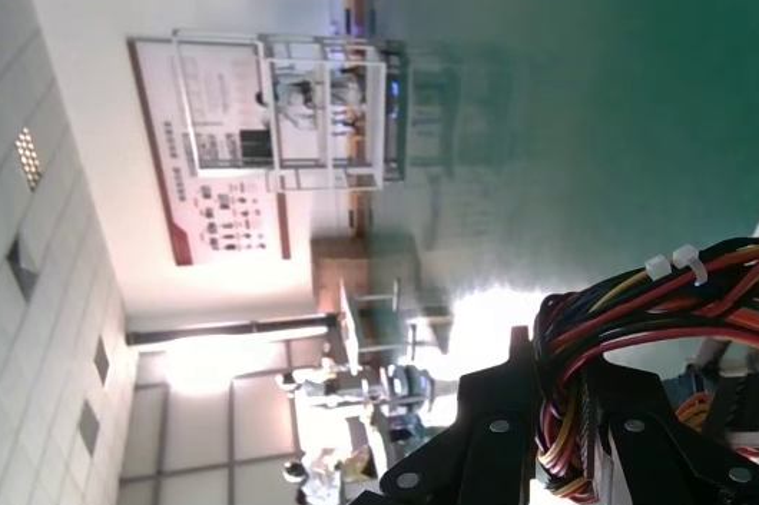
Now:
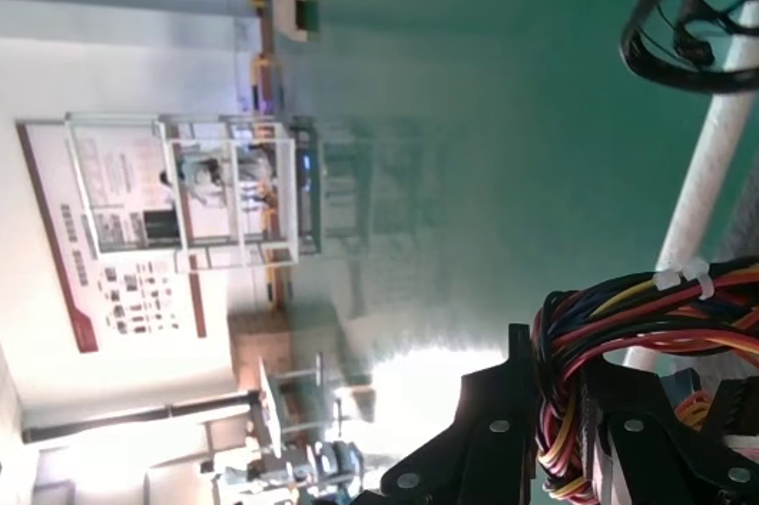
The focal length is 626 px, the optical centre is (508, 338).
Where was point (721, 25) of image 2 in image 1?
out of view
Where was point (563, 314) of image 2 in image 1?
on the gripper
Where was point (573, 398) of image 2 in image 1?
on the gripper
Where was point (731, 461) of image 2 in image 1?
on the gripper
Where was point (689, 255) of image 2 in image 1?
out of view
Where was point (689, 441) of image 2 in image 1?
on the gripper
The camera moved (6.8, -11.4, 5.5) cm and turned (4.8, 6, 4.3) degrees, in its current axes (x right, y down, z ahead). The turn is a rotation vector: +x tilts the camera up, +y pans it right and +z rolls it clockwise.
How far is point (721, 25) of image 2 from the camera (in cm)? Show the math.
In image 1: out of view, so can't triangulate
Depth by eye ≈ 40.7 cm
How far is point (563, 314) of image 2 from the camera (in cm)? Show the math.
In image 1: it moves with the camera, so can't triangulate
Depth by eye ≈ 16.6 cm
